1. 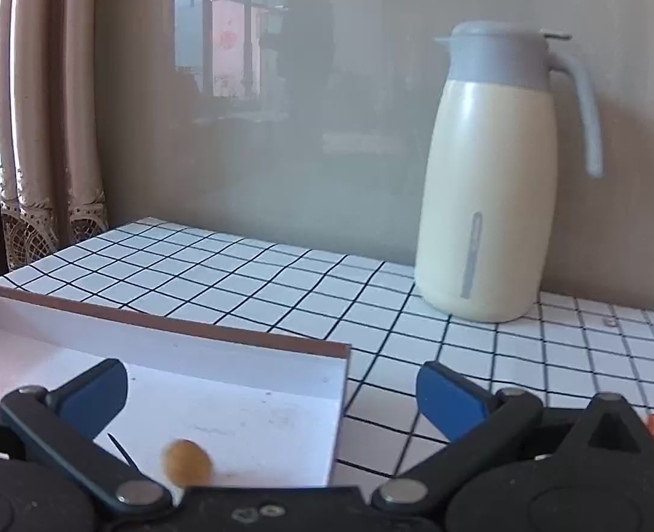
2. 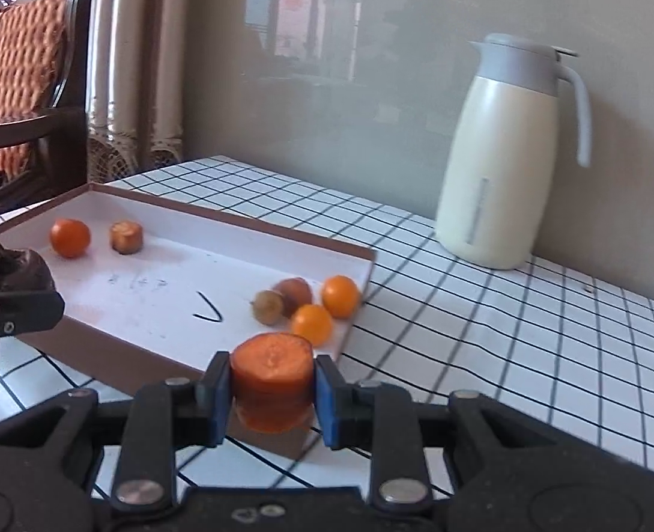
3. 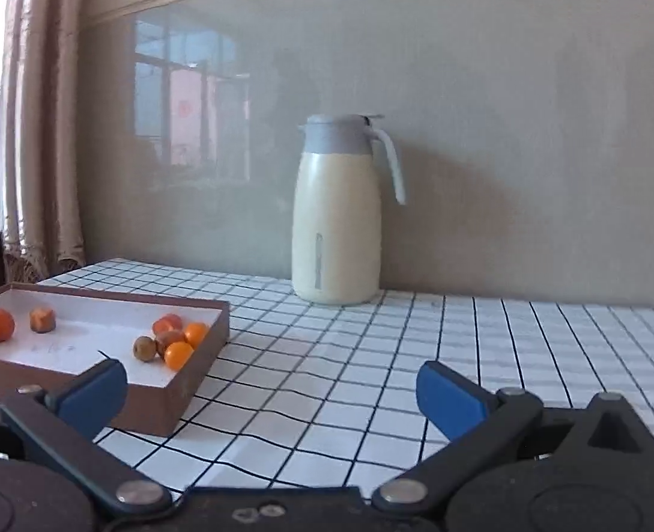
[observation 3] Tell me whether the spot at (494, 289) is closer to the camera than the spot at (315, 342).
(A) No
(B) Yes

(A)

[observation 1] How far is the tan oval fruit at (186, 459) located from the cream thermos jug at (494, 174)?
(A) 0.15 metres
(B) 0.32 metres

(B)

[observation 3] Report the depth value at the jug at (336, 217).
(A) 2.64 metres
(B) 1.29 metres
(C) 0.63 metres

(C)

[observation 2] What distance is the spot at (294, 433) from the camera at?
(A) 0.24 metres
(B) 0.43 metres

(A)

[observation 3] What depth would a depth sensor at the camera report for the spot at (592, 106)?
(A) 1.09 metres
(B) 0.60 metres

(B)

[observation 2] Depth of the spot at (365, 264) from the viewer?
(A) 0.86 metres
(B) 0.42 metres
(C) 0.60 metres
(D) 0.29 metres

(B)

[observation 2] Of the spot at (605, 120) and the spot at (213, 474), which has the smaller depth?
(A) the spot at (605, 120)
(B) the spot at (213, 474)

(B)

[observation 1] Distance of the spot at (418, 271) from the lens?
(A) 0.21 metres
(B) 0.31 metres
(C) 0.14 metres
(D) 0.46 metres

(D)

